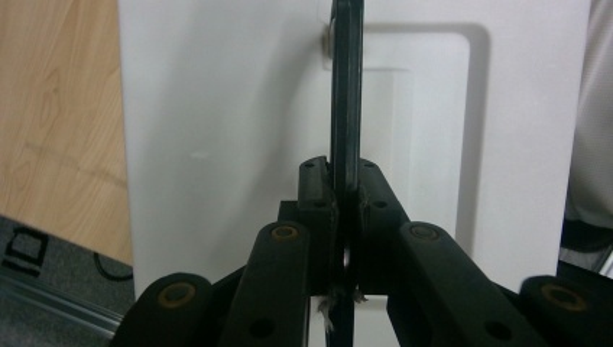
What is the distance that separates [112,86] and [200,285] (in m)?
0.32

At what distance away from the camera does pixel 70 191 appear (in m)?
0.33

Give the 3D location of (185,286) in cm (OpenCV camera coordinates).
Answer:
(-2.3, 2.2, 6.1)

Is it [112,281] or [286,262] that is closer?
[286,262]

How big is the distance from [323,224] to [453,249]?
0.096 feet

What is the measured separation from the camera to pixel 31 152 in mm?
319

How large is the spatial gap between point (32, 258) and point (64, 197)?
99.4cm

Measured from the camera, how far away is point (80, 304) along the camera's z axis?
1047 mm

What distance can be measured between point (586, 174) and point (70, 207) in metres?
0.53

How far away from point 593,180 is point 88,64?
0.51m

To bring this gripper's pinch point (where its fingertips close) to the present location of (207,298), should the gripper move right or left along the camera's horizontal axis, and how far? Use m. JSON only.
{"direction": "left", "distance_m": 0.029}

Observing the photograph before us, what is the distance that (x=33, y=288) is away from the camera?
1.03m

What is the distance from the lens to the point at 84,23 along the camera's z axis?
0.30 m

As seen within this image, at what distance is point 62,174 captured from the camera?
32.2 cm

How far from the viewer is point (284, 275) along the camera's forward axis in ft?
0.20

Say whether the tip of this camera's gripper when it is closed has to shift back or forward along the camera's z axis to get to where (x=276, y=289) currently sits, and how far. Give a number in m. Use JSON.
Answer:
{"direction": "back", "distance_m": 0.055}

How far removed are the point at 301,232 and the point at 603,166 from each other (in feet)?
1.22

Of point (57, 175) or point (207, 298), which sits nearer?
point (207, 298)

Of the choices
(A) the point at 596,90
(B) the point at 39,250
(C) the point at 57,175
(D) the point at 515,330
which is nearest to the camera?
(D) the point at 515,330

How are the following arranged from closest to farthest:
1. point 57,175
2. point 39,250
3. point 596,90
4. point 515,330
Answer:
point 515,330 → point 596,90 → point 57,175 → point 39,250

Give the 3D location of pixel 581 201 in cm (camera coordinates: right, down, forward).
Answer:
(29.5, 3.1, 33.1)

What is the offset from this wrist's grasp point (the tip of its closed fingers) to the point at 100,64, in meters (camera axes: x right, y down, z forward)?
(-0.211, -0.113, 0.192)

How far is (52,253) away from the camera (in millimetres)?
1027

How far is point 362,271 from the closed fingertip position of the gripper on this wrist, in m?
0.04

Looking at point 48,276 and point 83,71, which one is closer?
point 83,71

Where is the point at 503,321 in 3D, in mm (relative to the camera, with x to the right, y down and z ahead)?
(32, 24, 50)

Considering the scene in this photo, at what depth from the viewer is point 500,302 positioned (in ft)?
0.17
